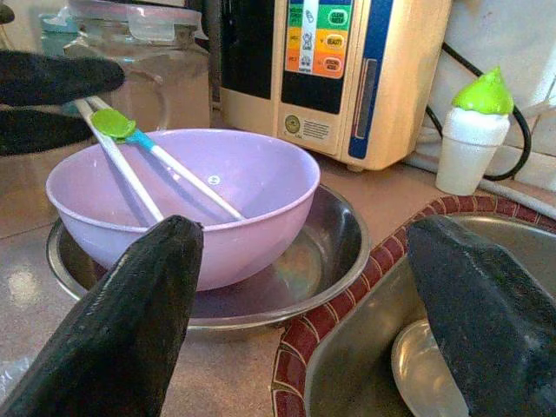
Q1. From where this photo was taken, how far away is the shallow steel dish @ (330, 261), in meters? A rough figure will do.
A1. I'd say 0.22 meters.

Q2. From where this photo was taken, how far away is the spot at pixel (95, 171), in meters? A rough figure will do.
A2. I'd say 0.21 meters.

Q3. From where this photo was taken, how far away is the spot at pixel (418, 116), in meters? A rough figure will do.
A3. I'd say 0.36 meters.

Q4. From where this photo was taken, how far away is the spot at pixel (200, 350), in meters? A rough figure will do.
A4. I'd say 0.16 meters.

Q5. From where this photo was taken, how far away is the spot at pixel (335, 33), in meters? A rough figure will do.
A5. I'd say 0.31 meters.

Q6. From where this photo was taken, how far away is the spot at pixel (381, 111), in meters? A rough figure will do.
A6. I'd say 0.31 meters.

